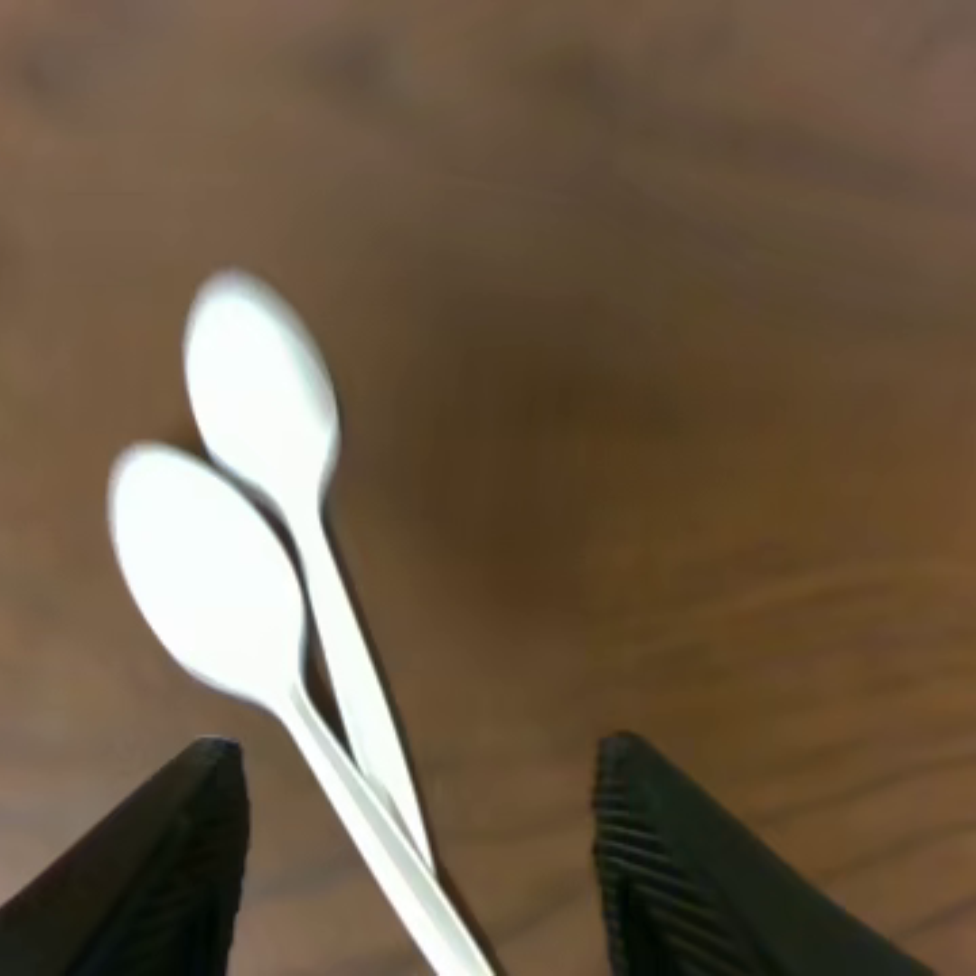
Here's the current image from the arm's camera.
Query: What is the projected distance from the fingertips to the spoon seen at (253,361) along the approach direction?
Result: Measured along the approach axis, the fingertips are short of the spoon seen at (253,361) by 16.2 centimeters.
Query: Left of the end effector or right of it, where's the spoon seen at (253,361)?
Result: The spoon seen at (253,361) is positioned to the gripper's left.
